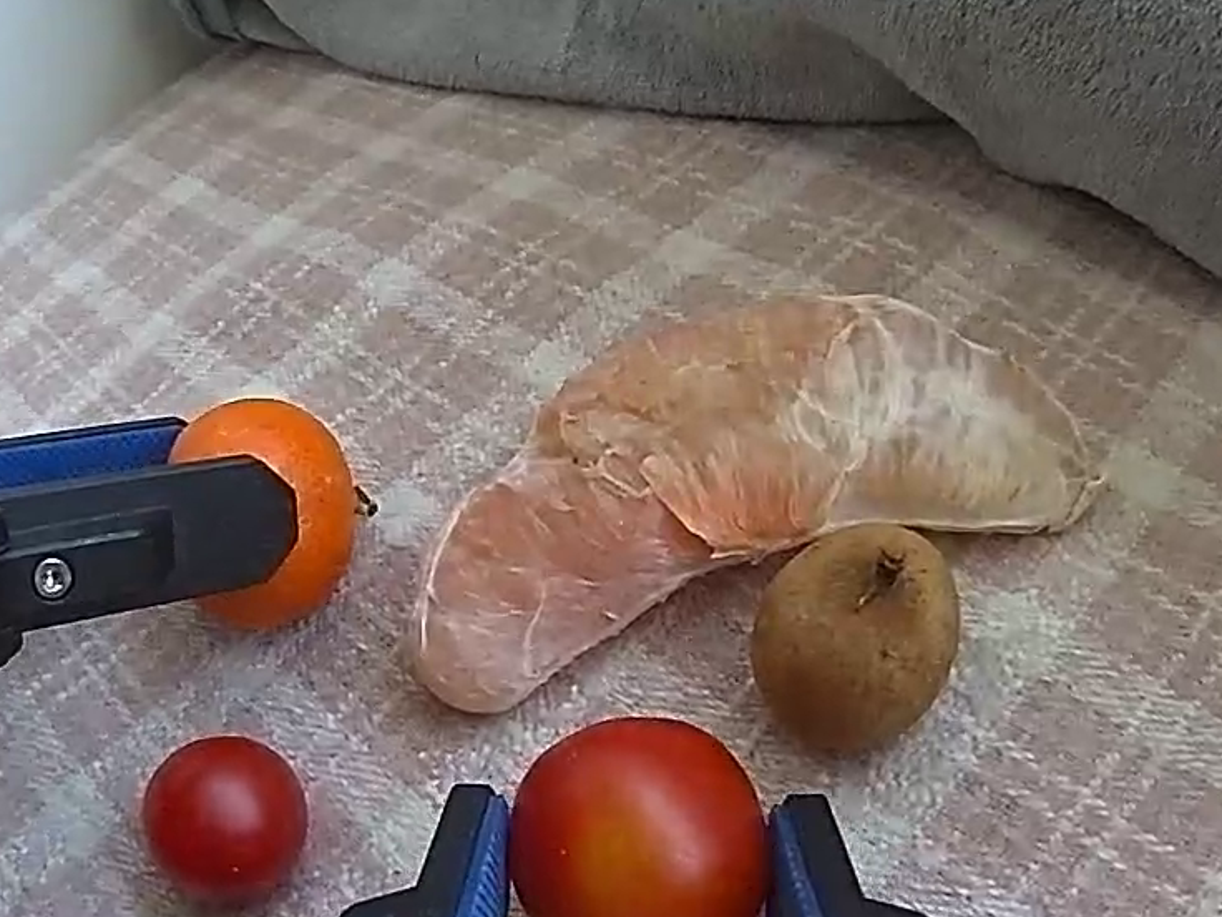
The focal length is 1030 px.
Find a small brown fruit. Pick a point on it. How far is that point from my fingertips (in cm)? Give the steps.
Where the fingertips would meet: at (634, 845), depth ≈ 12.9 cm
Small brown fruit: at (854, 642), depth ≈ 12.1 cm
Ahead = object depth − fingertip depth = 12.1 − 12.9 = -0.8 cm
Right of the fingertips ≈ 2.6 cm
Down from the fingertips ≈ -2.7 cm
Total distance = √(ahead² + right² + down²) = √((-0.8)² + 2.6² + (-2.7)²) = 3.8 cm
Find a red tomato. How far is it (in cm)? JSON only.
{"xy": [633, 829], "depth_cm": 11.0}
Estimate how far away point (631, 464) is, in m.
0.146
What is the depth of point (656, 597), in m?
0.147
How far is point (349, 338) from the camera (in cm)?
20.2
